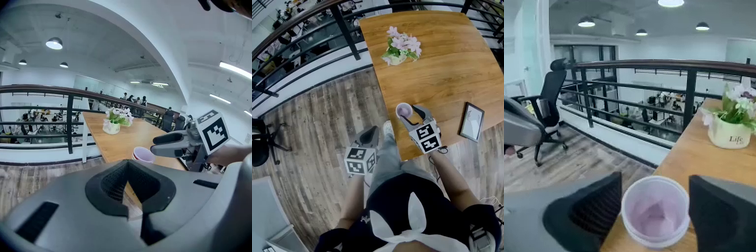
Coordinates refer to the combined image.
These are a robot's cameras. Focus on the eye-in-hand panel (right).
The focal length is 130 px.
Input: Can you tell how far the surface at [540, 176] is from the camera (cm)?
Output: 130.4 centimeters.
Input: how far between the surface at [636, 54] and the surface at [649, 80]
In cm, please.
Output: 160.1 centimeters.
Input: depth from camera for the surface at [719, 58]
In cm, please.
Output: 433.6 centimeters.
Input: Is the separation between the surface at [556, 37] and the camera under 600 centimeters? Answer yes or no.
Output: Yes.
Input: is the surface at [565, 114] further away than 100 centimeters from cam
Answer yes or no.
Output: Yes.
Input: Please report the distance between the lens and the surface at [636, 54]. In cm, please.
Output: 624.8 centimeters.
